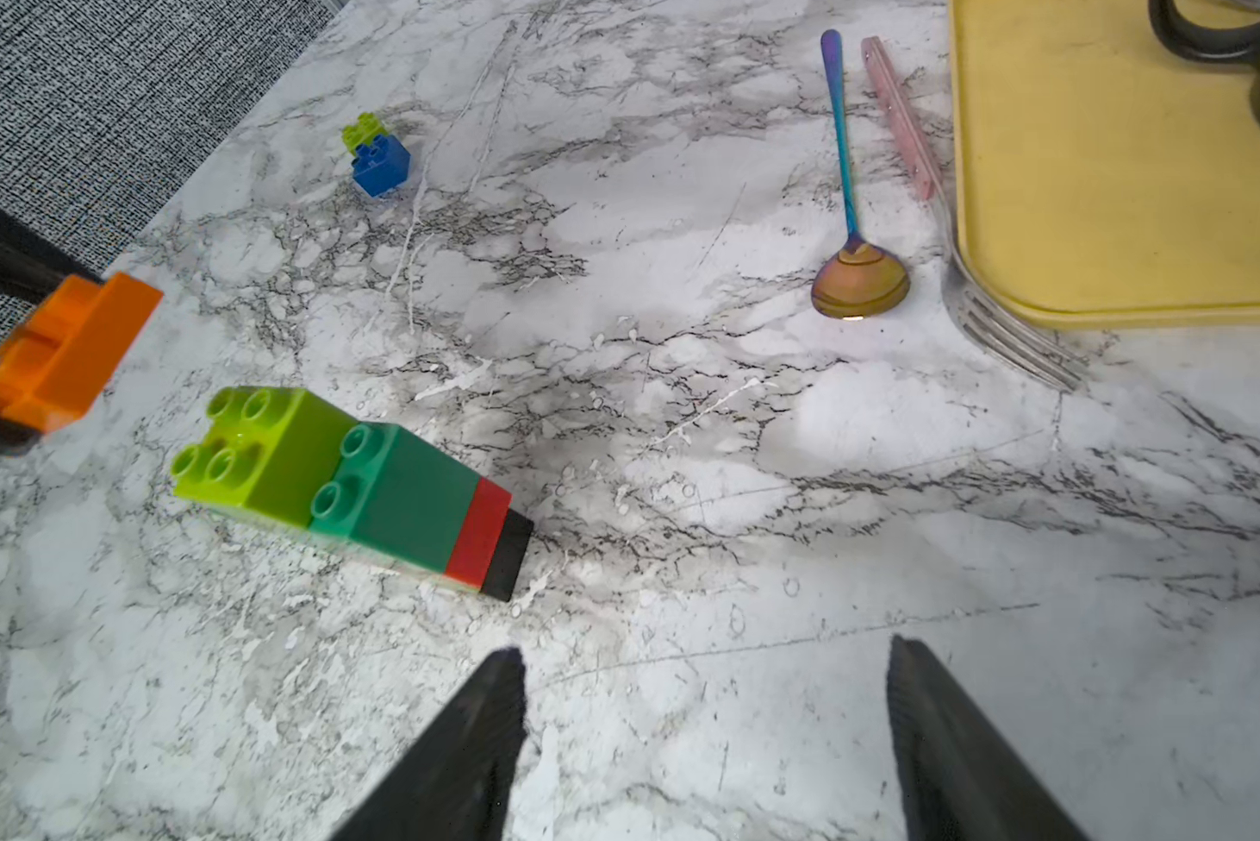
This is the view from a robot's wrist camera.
For a two-finger grasp, how wide is the lime brick near (265, 455) (cm)? Digits only. 3.3
whats closer to the camera the lime brick near (265, 455) or the iridescent spoon near (862, 283) lime brick
